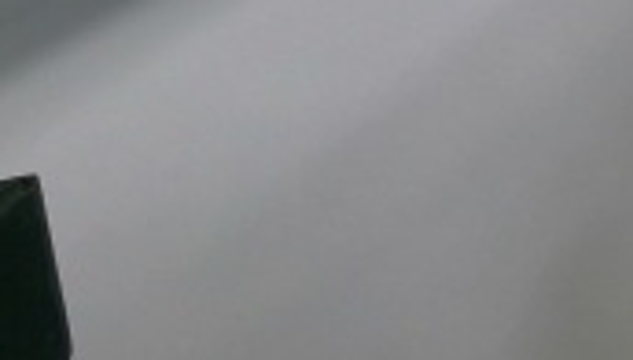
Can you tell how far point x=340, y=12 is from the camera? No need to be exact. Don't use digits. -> twenty-one centimetres
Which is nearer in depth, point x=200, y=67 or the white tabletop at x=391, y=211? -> the white tabletop at x=391, y=211
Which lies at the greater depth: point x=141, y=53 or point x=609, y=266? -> point x=141, y=53
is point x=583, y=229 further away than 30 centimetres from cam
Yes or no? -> no
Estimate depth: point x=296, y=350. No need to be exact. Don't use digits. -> fifteen centimetres
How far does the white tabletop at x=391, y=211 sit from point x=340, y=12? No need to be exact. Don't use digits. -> seven centimetres
